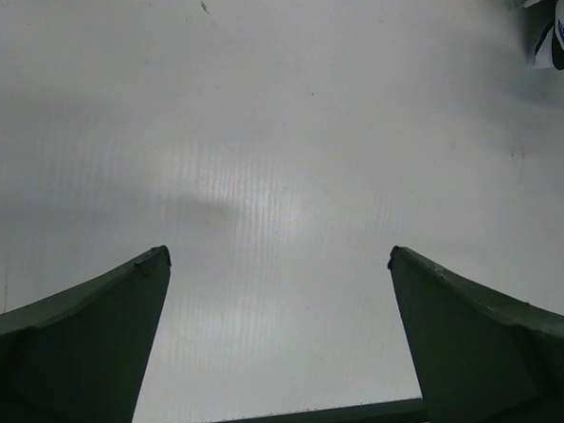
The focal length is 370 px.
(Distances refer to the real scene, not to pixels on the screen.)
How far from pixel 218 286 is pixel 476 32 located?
297 millimetres

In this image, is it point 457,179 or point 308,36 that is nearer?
point 308,36

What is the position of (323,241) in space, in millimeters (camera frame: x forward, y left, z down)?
(271, -30, 22)

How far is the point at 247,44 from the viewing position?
0.236 m

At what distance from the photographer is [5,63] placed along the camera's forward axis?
18.8cm

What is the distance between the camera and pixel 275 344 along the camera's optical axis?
0.865 feet

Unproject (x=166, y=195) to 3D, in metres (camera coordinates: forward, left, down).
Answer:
(0.225, 0.070, -0.009)

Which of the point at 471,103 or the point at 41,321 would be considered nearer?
the point at 41,321

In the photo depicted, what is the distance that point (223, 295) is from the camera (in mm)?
245

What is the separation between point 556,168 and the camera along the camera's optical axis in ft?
1.227

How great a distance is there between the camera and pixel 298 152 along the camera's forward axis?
25.7 centimetres

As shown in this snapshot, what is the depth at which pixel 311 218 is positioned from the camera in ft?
0.871

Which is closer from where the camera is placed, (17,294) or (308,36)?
(17,294)

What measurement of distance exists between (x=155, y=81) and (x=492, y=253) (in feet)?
1.057

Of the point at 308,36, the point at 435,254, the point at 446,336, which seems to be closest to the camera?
the point at 446,336

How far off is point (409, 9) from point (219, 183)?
0.201m

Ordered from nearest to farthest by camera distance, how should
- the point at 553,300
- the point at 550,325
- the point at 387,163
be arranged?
the point at 550,325 → the point at 387,163 → the point at 553,300

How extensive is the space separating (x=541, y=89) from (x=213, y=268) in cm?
35.2

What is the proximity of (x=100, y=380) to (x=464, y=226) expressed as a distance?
314mm

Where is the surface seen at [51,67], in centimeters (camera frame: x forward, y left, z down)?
(19.6, 12.2, -7.6)

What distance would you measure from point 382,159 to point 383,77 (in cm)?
6.2

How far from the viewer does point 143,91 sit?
215 millimetres

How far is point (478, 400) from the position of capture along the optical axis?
8.3 centimetres
